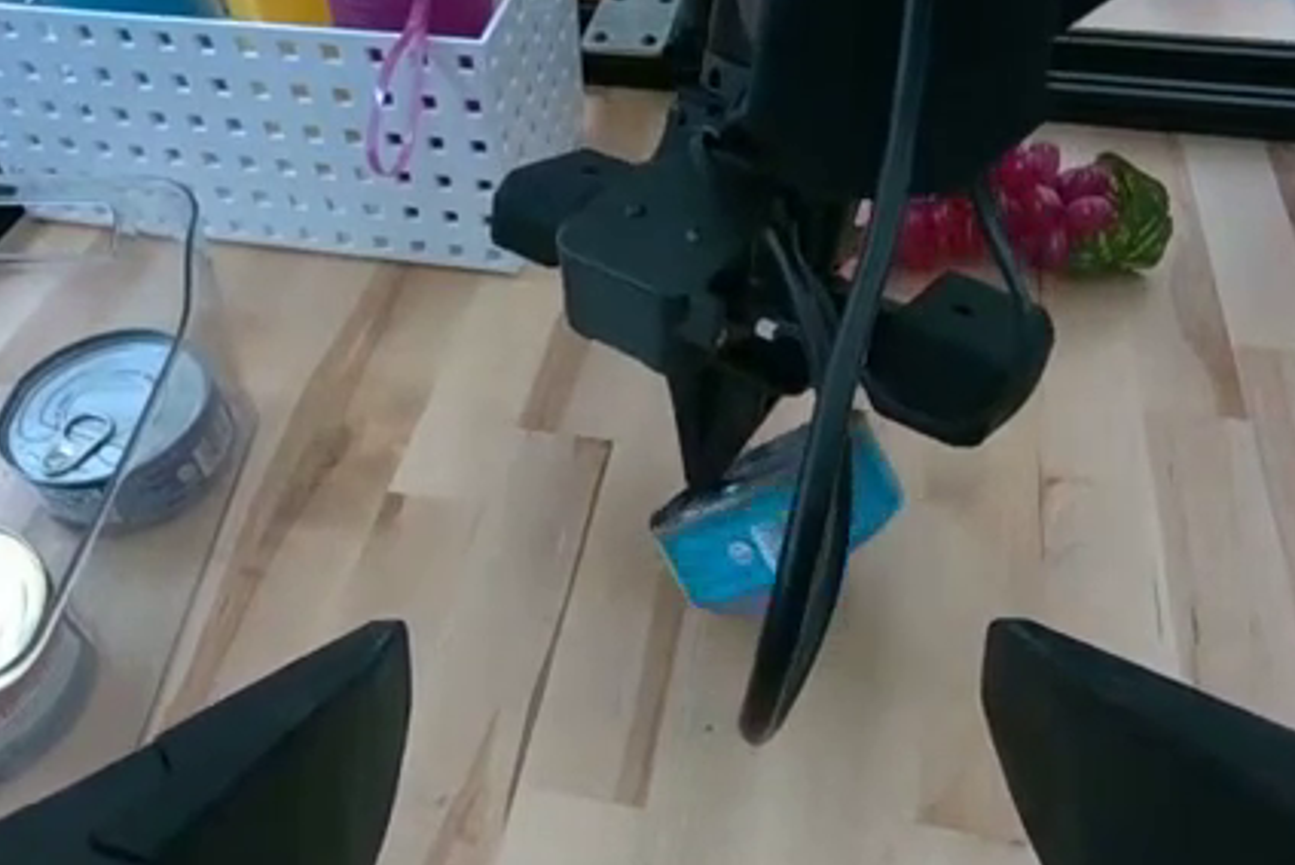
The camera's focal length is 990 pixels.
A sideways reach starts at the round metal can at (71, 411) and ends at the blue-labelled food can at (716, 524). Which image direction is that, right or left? Right.
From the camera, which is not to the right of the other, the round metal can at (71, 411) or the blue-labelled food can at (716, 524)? The round metal can.
